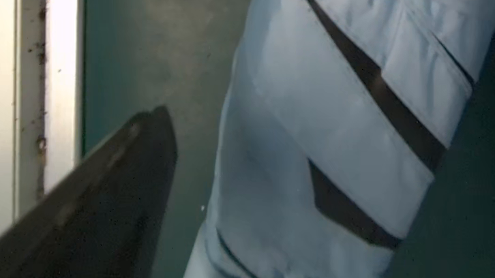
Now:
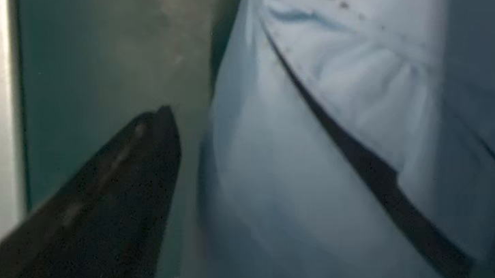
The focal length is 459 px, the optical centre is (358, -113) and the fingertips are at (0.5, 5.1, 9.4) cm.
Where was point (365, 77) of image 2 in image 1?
out of view
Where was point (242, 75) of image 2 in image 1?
out of view
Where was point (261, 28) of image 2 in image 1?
out of view
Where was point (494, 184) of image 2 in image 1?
[450, 77]
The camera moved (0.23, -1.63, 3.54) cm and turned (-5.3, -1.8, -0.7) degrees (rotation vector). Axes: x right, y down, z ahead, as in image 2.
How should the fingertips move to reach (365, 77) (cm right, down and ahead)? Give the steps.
In image 1: out of view, so can't triangulate
Depth ≈ 7.4 cm
Right of the camera = (x - centre x) · depth / focal length = (365 - 358) · 7.4 / 459 = 0.1 cm
Down from the camera = (y - centre y) · depth / focal length = (77 - (-113)) · 7.4 / 459 = 3.1 cm
From the fingertips = (right, down, depth) - fingertips = (0.1, 3.1, 7.4) - (0.5, 5.1, 9.4) = (-0.4, -2.0, -2.0) cm
Between the fingers? no
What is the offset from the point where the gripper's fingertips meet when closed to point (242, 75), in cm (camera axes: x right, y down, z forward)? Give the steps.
In image 1: out of view, so can't triangulate
Depth ≈ 8.0 cm
Right of the camera ≈ -2.0 cm
Down from the camera ≈ 3.1 cm
From the fingertips = (right, down, depth) - fingertips = (-2.0, 3.1, 8.0) - (0.5, 5.1, 9.4) = (-2.5, -2.0, -1.4) cm
Between the fingers? no
